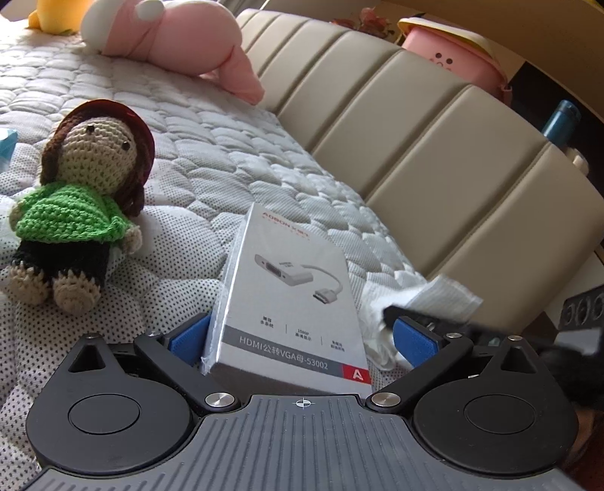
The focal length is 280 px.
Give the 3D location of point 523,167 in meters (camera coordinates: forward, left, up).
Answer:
(0.337, -0.355, 0.131)

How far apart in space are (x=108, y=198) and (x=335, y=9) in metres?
1.541

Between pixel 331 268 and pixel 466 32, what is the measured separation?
2.308 feet

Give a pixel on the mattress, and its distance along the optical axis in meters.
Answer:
(234, 158), 0.328 meters

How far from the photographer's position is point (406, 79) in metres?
0.472

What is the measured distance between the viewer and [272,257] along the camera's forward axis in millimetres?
160

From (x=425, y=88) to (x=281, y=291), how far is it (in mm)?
514

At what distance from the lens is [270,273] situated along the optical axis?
14.9 cm

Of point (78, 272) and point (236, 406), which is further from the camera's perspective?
point (78, 272)

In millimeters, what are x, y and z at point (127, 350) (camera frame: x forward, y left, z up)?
(81, 61, -35)

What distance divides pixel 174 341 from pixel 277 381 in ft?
0.138

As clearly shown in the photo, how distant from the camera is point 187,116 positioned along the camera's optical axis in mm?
356

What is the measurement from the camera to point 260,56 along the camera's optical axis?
2.522ft

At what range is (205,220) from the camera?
8.31 inches

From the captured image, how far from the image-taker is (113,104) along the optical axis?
0.427 ft

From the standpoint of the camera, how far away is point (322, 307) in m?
0.151

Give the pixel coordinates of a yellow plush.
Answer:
(52,15)

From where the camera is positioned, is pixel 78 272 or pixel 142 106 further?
pixel 142 106

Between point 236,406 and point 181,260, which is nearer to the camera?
point 236,406
